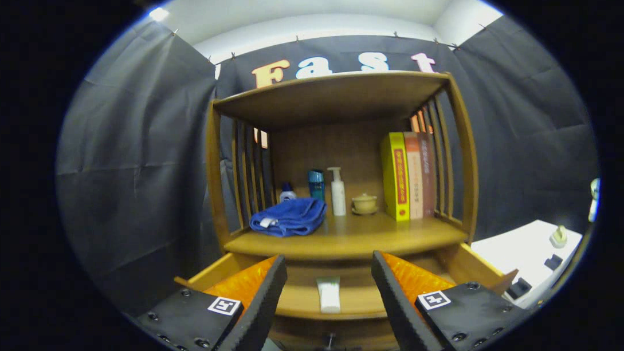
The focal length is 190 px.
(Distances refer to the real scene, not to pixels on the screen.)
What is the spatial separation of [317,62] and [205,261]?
1.87 meters

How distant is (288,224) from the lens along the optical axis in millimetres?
453

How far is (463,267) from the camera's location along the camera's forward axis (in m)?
0.23

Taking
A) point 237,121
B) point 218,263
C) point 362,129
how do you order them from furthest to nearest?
point 362,129 > point 237,121 > point 218,263

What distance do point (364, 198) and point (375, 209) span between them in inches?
2.24

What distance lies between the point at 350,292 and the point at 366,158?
0.52 meters

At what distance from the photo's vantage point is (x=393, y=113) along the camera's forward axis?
584 mm

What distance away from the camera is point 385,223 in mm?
476

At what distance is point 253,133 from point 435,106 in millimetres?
598

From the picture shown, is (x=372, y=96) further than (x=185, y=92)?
No

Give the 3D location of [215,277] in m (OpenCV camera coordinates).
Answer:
(-0.207, 0.239, 0.296)

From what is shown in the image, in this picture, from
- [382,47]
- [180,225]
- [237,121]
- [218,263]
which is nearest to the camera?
[218,263]

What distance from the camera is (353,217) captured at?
587 mm

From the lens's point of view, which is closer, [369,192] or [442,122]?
[442,122]

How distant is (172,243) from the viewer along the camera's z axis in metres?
0.77

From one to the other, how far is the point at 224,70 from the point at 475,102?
7.442 ft

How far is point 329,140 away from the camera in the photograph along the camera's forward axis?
2.322 feet

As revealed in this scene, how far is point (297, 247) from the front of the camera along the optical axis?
1.232ft

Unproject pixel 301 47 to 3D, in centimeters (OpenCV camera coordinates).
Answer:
(-12.3, -131.0, 130.2)

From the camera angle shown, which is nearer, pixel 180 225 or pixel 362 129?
pixel 362 129

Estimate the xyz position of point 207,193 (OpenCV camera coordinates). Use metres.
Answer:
(-0.685, 0.128, 1.084)

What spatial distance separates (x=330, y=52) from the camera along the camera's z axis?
1242mm

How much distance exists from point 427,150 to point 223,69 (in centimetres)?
194.5
